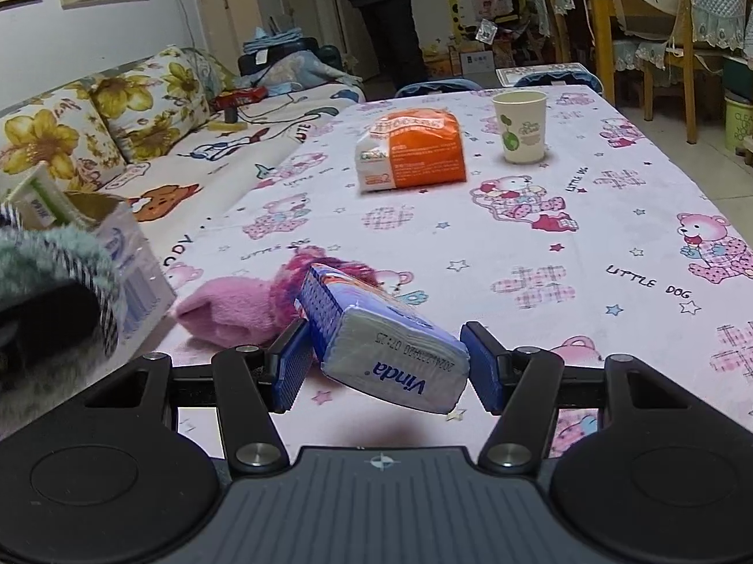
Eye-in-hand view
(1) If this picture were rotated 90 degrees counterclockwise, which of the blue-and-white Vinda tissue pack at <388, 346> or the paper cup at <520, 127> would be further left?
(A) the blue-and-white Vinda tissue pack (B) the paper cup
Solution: (B) the paper cup
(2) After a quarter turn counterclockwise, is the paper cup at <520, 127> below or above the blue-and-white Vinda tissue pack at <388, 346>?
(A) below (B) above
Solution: (B) above
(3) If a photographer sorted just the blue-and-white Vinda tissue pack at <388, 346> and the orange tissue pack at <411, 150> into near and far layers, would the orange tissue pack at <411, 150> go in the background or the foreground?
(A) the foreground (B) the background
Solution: (B) the background
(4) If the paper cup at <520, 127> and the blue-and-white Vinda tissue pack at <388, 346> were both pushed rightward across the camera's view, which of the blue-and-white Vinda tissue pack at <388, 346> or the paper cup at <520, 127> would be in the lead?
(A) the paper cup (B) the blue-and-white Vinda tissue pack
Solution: (A) the paper cup
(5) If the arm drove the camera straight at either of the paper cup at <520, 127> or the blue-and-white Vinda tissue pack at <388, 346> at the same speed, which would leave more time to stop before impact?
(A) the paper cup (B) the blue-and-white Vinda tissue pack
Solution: (A) the paper cup
